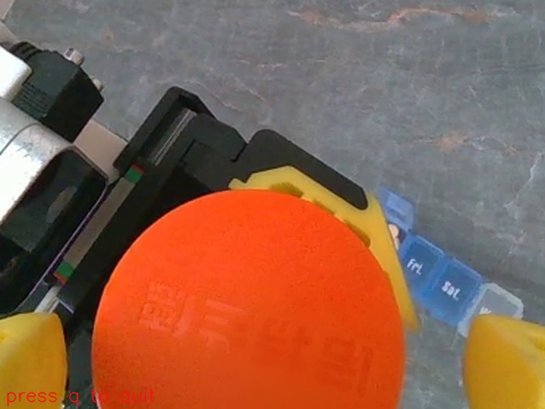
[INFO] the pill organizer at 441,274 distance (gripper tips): 32.7cm.
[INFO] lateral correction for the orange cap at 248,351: Left by 0.3cm.
